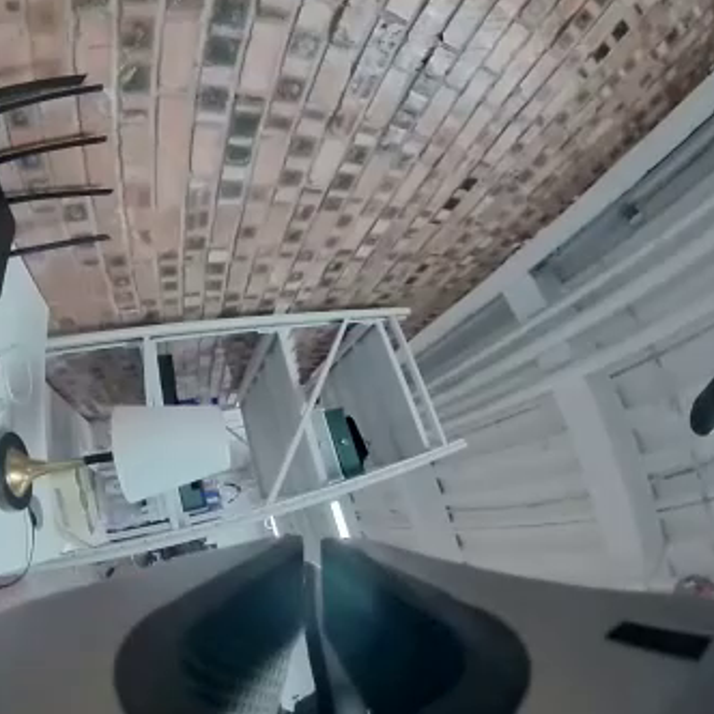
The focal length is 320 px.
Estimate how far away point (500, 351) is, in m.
1.845
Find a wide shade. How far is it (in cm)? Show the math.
Position in the image: (164, 446)
Edge pixels: (112, 453), (229, 453)
Span in the image = 229 - 112 = 117 px
True span: about 20.5 cm
Distance from the camera = focal length * true span / span in the image = 320 * 20.5 / 117 = 56.1 cm
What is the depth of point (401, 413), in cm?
144.8
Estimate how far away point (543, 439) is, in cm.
207.3
